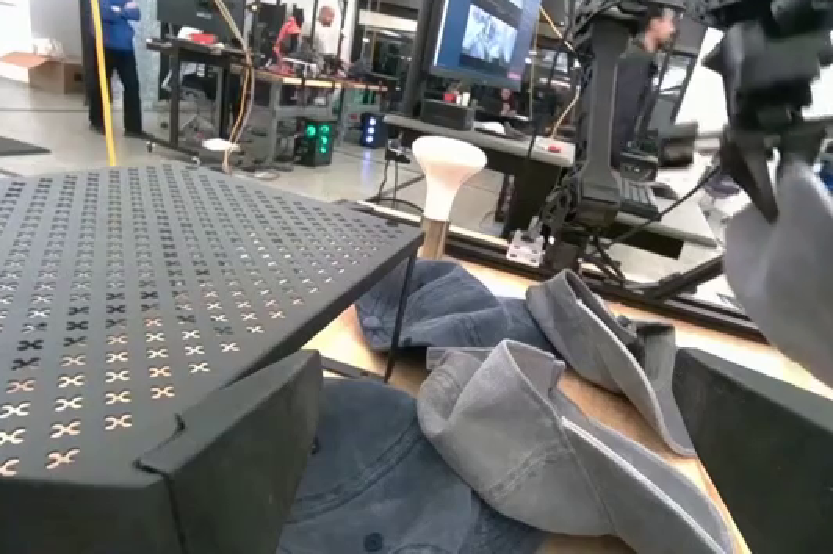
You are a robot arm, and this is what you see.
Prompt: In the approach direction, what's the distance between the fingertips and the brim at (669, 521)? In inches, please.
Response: about 4.3 inches

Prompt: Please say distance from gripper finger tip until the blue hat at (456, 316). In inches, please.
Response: about 13.6 inches

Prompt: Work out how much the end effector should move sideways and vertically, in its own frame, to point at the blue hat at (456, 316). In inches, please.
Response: 0.2 inches left, 5.2 inches down

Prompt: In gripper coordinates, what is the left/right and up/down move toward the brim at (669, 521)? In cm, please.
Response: 10.6 centimetres right, 15.7 centimetres down

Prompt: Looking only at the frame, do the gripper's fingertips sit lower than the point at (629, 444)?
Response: no

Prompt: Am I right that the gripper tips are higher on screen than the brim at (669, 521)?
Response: yes

